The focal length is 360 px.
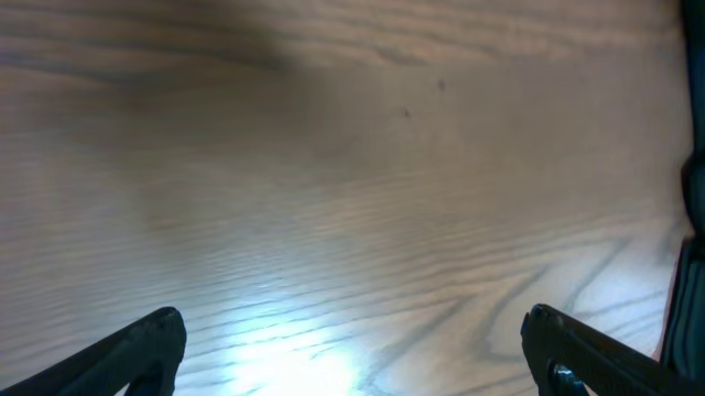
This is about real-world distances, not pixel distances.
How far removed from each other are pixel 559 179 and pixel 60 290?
1.184ft

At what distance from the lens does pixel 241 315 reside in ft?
0.707

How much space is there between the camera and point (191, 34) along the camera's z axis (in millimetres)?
208

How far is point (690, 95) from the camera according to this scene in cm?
38.3

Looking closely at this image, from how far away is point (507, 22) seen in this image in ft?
0.964

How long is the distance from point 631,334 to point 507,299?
163 mm

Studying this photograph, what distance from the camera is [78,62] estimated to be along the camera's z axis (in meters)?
0.188

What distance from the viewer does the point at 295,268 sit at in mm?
228

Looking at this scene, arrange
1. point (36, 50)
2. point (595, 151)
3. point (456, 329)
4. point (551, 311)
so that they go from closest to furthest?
1. point (551, 311)
2. point (36, 50)
3. point (456, 329)
4. point (595, 151)

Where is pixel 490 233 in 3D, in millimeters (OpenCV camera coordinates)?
(108, 28, 284)

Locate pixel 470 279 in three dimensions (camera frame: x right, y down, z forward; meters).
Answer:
(0.089, 0.063, 0.276)

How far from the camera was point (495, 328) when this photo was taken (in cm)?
28.4

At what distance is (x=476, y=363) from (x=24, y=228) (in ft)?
0.988

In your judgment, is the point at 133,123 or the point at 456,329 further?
the point at 456,329

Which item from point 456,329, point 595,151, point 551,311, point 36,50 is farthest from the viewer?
point 595,151

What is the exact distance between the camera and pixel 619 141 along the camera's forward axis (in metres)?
0.341

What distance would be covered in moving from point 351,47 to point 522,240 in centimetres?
20.4

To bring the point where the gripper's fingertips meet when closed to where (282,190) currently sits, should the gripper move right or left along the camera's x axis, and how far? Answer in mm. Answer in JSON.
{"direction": "left", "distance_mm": 45}

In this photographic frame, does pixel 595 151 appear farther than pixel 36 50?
Yes

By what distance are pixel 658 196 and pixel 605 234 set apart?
8.8cm

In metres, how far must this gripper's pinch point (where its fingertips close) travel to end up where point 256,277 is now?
0.138

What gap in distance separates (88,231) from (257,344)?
11.3 cm

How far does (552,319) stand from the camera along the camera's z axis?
0.084 m

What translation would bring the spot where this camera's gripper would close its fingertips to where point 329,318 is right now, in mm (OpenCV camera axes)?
(-16, 46, 140)

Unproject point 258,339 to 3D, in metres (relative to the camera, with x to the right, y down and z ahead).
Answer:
(-0.059, 0.087, 0.219)

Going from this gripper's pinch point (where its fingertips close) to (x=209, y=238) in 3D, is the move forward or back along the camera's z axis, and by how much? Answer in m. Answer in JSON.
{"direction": "forward", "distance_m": 0.115}
